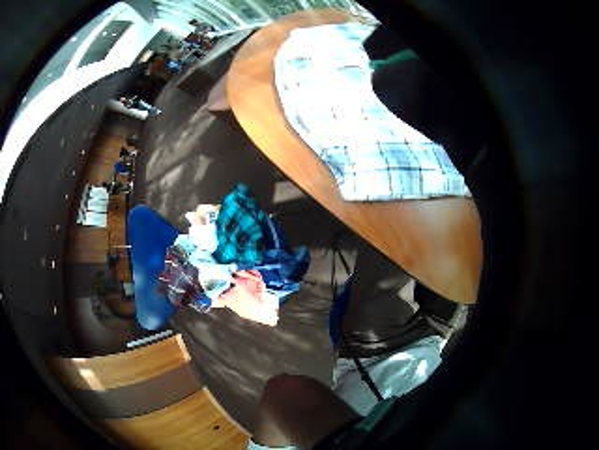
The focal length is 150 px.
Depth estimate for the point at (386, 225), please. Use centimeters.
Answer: ~9.8 cm
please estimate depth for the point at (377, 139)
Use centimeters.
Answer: ~9.3 cm
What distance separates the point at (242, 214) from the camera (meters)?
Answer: ~0.486 m
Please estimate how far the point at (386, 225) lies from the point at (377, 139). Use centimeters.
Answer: ~8.0 cm
